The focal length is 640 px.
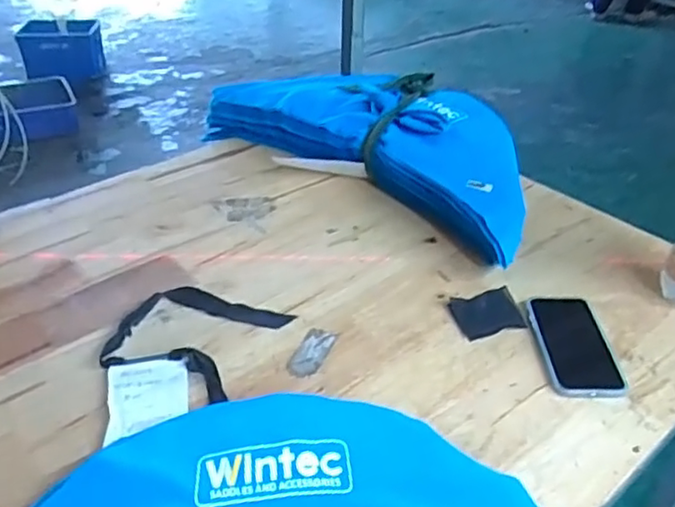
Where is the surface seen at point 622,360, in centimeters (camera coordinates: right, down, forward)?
(30.4, 11.5, 68.2)

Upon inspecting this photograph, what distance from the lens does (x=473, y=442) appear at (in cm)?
59.4

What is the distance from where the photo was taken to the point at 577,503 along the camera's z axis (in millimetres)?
551

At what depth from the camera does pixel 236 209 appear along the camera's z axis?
0.914 metres

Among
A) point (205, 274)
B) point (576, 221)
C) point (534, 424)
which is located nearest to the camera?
point (534, 424)

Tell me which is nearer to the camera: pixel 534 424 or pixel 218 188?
pixel 534 424

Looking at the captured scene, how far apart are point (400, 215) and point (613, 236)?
0.956ft

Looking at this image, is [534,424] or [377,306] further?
[377,306]

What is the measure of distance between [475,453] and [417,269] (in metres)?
0.275

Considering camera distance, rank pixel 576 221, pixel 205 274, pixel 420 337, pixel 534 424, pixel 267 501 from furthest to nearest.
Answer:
pixel 576 221
pixel 205 274
pixel 420 337
pixel 534 424
pixel 267 501

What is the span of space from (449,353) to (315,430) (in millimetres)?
198

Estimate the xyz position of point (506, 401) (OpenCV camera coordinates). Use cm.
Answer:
(16.8, 14.7, 63.5)

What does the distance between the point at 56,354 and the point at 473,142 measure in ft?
1.942

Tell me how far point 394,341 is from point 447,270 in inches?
6.03

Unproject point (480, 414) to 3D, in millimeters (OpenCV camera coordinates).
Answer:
(139, 156, 618)

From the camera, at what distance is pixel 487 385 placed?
2.130 ft

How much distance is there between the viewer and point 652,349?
2.275ft

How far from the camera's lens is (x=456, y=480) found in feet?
1.715

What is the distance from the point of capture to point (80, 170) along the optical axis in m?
2.754

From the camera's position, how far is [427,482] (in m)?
0.519

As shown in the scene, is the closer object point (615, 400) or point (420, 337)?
point (615, 400)

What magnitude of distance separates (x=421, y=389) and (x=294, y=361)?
13.5 centimetres

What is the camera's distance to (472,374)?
659mm
